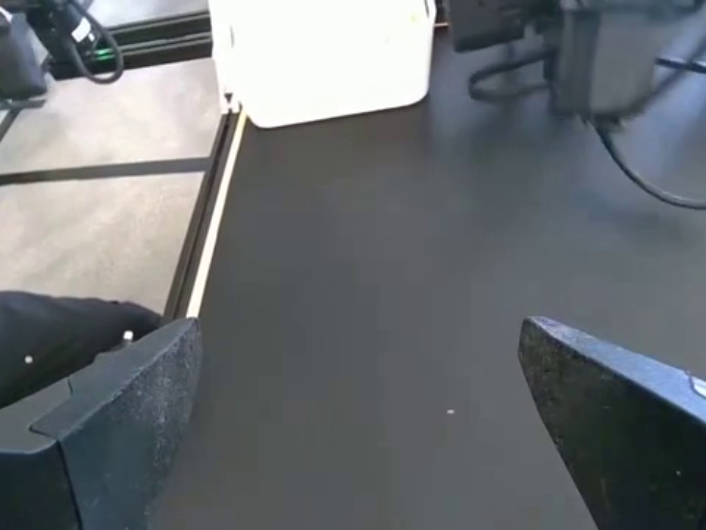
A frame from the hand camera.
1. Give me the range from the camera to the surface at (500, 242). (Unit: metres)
Close to 0.365 metres.
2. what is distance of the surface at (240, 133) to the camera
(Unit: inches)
Roughly 19.4 inches.
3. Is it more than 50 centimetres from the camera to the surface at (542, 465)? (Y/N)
N
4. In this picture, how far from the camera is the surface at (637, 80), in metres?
It's roughly 0.287 metres from the lens.
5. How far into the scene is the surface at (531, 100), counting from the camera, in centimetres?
44.3 centimetres or so.
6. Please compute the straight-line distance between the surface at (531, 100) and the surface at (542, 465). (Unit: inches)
About 12.4 inches, straight-line.
